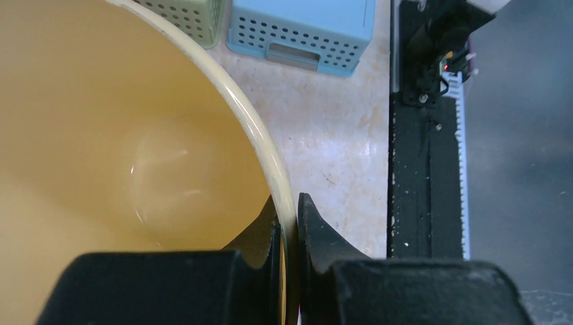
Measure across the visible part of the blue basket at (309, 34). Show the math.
True size ≈ 20.4 cm
Edges: (228, 38), (371, 38)
Apparent size = 371 - 228 = 143 px
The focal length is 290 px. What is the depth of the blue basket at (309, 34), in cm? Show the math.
Distance = focal length · true size / apparent size = 290 · 20.4 / 143 = 41.4 cm
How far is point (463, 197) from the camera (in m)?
0.46
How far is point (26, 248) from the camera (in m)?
0.17
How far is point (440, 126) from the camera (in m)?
0.47
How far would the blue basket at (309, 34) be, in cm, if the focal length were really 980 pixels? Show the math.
Distance = focal length · true size / apparent size = 980 · 20.4 / 143 = 139.8 cm
